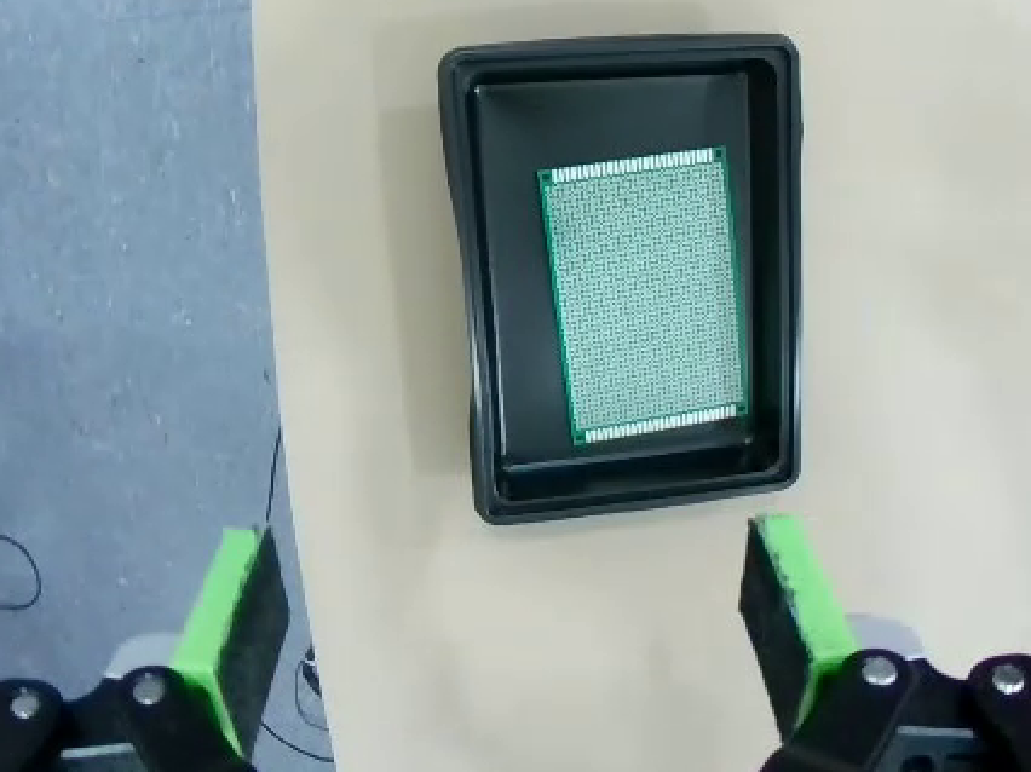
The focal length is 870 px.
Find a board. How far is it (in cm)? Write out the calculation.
Position in the image: (642, 296)
Edges: (630, 157), (664, 428)
Apparent span = √((664 − 630)² + (428 − 157)²) = 273 px
Real span ≈ 11.8 cm
Depth = focal length × real span ÷ apparent span = 870 × 11.8 ÷ 273 = 37.6 cm
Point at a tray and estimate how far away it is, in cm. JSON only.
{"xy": [509, 296], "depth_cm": 35.5}
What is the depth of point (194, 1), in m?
1.132
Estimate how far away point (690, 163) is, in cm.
35.2
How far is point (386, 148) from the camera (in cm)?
34.3
